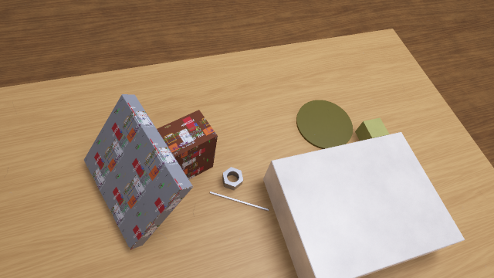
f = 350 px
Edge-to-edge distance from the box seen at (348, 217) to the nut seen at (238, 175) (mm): 31mm
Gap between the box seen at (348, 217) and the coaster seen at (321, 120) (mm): 20mm
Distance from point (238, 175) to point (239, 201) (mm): 34mm
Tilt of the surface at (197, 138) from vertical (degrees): 90°
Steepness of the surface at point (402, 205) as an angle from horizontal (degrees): 0°
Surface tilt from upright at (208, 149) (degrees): 0°
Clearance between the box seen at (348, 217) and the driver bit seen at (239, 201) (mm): 7mm
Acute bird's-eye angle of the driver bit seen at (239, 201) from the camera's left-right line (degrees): 15°
